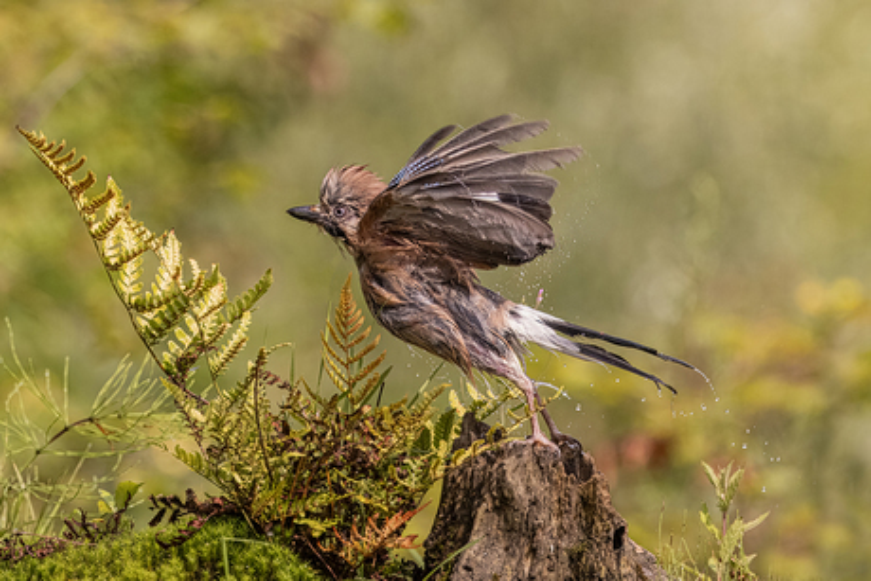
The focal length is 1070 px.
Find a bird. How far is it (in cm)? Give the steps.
Pixel: (455, 245)
Opposite edges: (360, 165), (659, 388)
Apparent size = √((659 - 360)² + (388 - 165)²) = 373 px
Real size ≈ 25.0 cm
Depth = focal length · real size / apparent size = 1070 · 25.0 / 373 = 71.7 cm
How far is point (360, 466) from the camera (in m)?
0.62
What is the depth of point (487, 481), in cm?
63.0
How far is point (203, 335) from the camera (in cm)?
58.6
